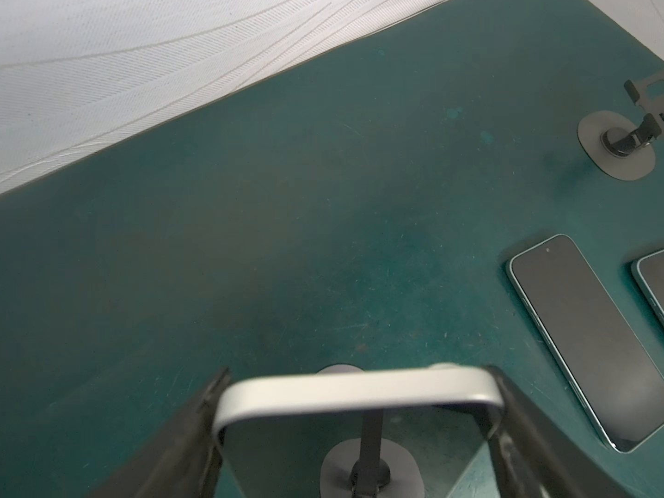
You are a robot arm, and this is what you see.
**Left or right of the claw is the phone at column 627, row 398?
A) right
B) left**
A)

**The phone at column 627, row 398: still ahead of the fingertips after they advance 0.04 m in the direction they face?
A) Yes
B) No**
A)

